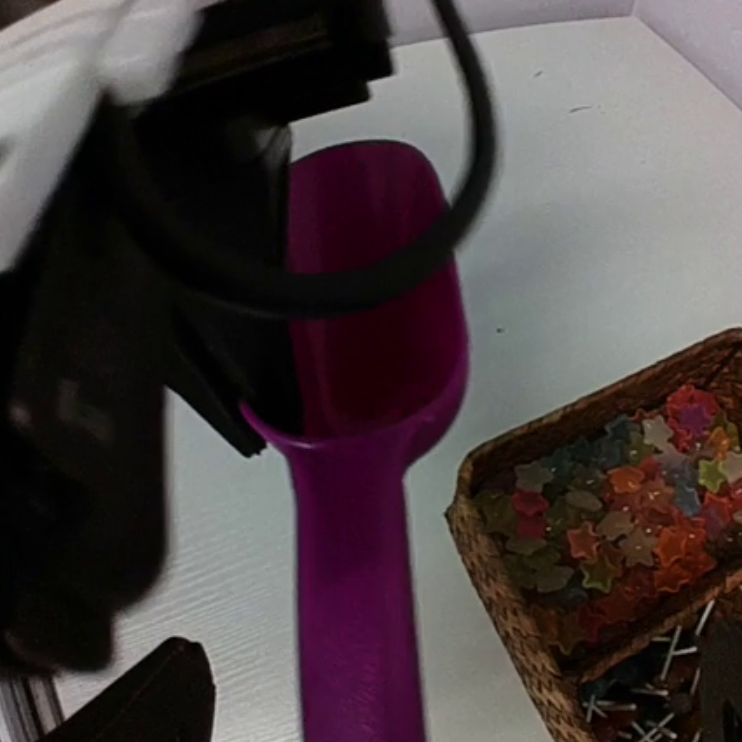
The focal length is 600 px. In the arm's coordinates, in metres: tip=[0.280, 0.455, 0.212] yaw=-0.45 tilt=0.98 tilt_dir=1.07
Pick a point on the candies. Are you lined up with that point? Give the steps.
Candies: pixel (634, 510)
Going straight down, the gripper lands at: (441, 677)
Error right in the image ≈ 0.122 m
Error up in the image ≈ 0.087 m
Image right, in the arm's axes = (cos(yaw), sin(yaw)) = (cos(-0.45), sin(-0.45)) = (0.900, -0.435)
Image up, in the arm's axes = (-sin(yaw), cos(yaw)) = (0.435, 0.900)
Move = error right · image right + error up · image up = 0.122 · (0.900, -0.435) + 0.087 · (0.435, 0.900) = (0.148, 0.025) m
Target = tip + move = (0.280, 0.455) + (0.148, 0.025) = (0.428, 0.480) m
Length of the move = √(0.148² + 0.025²) = 0.150 m
Lined up (within 0.02 m)? 0.150 ≥ 0.02, so no
